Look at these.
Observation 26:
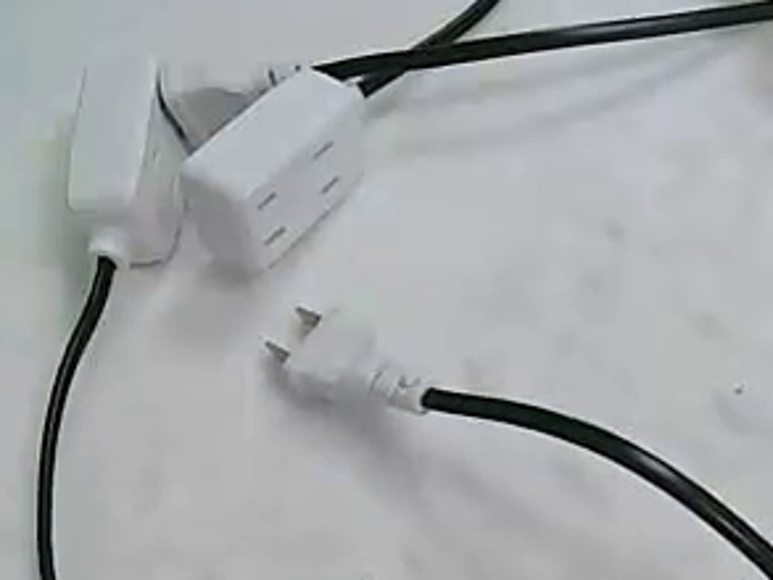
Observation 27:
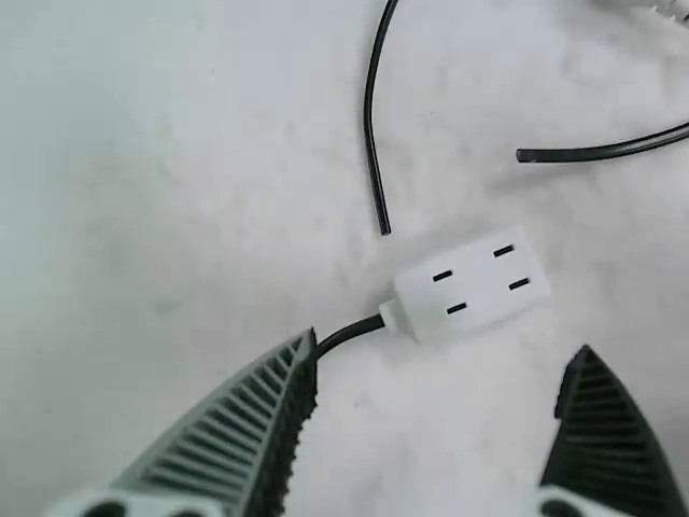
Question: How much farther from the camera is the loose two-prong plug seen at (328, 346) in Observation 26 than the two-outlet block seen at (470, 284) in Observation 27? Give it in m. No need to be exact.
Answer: 0.12 meters.

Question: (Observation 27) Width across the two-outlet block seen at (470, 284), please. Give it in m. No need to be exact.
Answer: Approx. 0.03 meters.

